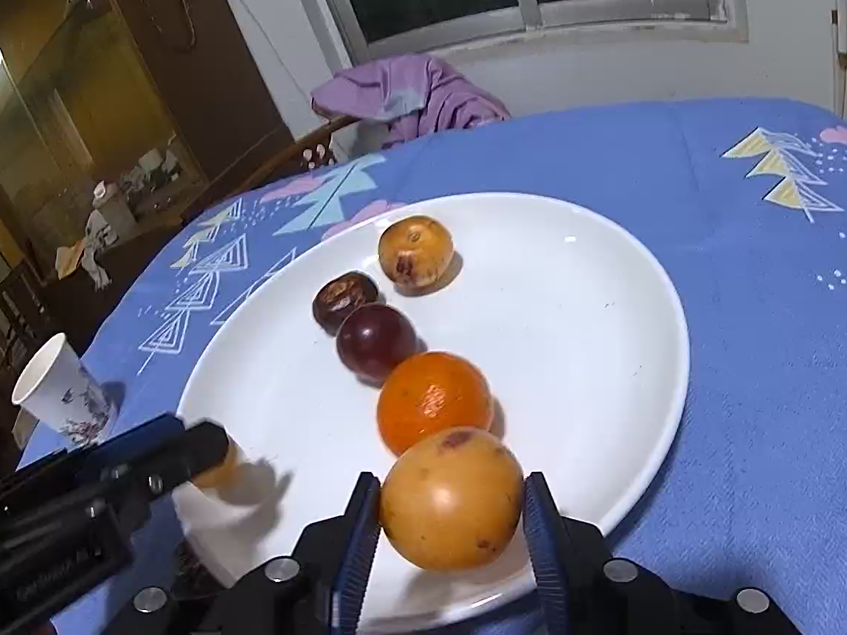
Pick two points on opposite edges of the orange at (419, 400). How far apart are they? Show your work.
True span ≈ 4.3 cm
Endpoints: (377, 414), (485, 381)
Span in pixels = √((485 - 377)² + (414 - 381)²) = 113 px
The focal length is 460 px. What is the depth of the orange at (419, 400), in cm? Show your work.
Distance = focal length × true span / span in pixels = 460 × 4.3 / 113 = 17.5 cm
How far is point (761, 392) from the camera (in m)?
0.169
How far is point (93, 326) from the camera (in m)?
1.261
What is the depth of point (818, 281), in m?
0.194
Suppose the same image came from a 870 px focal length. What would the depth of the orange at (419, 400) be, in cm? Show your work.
Distance = focal length × true span / span in pixels = 870 × 4.3 / 113 = 33.1 cm
